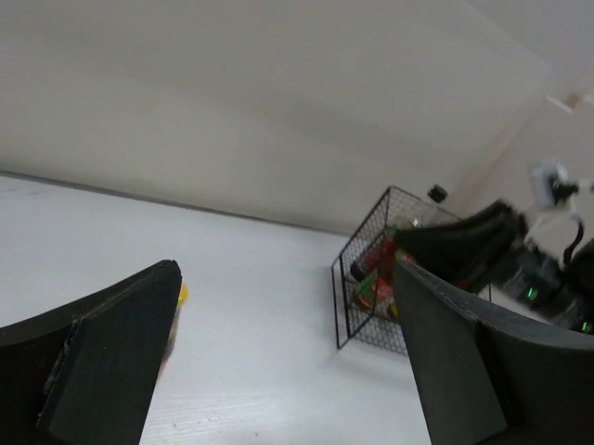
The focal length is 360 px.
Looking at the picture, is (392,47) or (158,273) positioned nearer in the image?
(158,273)

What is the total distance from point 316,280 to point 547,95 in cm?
71.1

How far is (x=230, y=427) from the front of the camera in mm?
462

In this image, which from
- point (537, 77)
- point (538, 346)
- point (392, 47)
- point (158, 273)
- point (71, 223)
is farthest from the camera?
point (537, 77)

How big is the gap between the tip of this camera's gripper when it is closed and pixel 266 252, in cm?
60.3

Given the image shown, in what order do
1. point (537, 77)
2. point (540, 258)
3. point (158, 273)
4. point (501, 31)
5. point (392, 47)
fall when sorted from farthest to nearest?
point (537, 77)
point (501, 31)
point (392, 47)
point (540, 258)
point (158, 273)

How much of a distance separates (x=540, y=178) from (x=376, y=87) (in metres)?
0.437

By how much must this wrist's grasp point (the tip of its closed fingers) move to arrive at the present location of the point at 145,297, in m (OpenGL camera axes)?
(-0.044, -0.006, 0.032)

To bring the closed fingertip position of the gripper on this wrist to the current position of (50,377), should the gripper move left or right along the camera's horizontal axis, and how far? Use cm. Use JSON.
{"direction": "left", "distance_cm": 4.5}

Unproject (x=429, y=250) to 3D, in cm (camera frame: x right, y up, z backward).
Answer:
(14.2, -2.5, -39.6)

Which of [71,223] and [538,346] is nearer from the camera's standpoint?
[538,346]

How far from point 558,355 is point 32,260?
1.995ft

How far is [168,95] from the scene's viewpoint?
599 mm

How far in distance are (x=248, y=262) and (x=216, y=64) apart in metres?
0.354

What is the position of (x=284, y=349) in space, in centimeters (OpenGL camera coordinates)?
(-2.5, -19.7, -59.0)

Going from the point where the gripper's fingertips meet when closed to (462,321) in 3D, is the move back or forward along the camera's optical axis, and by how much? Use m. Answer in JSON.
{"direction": "back", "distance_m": 0.062}

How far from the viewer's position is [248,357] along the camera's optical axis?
0.549 metres

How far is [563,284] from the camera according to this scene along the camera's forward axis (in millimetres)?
352

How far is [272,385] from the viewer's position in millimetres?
533

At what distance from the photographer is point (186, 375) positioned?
1.592ft

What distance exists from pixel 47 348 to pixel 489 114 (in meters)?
0.970

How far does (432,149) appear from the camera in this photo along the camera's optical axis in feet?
2.855

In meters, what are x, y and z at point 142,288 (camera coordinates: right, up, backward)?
(-0.050, -0.019, -0.115)

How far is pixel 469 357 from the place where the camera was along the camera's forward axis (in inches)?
3.32

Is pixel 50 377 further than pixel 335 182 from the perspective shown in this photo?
No

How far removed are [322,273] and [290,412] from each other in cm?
32.2

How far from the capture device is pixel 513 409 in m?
0.068
